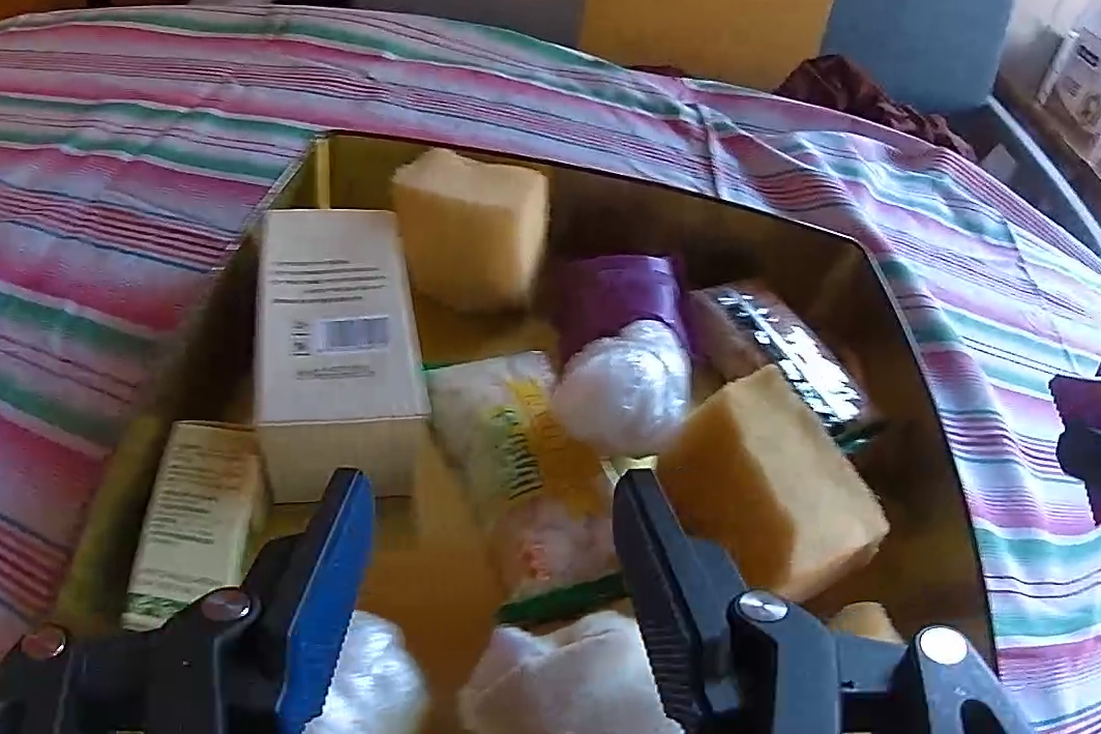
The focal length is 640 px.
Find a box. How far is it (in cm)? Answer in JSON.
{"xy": [336, 350], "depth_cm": 19.1}
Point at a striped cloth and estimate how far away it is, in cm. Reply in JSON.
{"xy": [20, 270], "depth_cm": 26.3}
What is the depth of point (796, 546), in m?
0.157
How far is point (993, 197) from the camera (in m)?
0.480
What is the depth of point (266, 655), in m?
0.070
